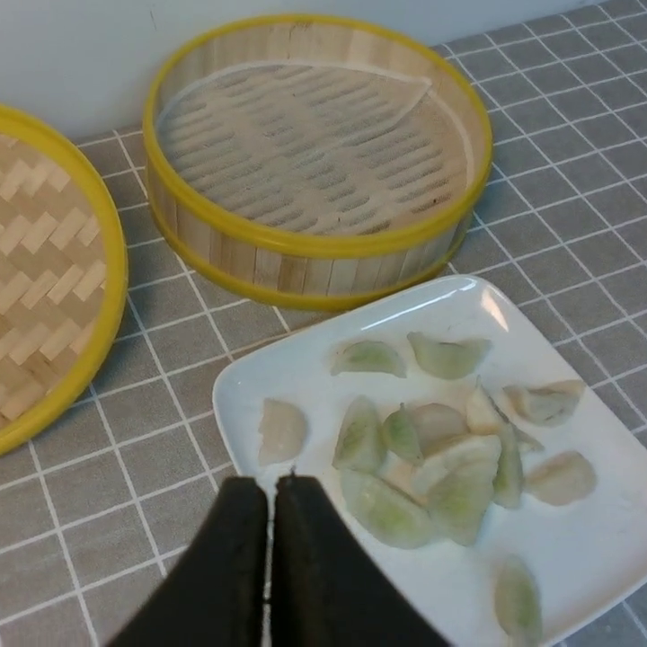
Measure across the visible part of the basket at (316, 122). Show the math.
Actual size: about 24.9 cm
Edge pixels: (148, 162), (490, 162)
Size in pixels = 490 - 148 = 342 px
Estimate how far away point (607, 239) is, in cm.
65.5
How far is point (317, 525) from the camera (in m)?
0.098
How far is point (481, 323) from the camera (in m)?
0.566
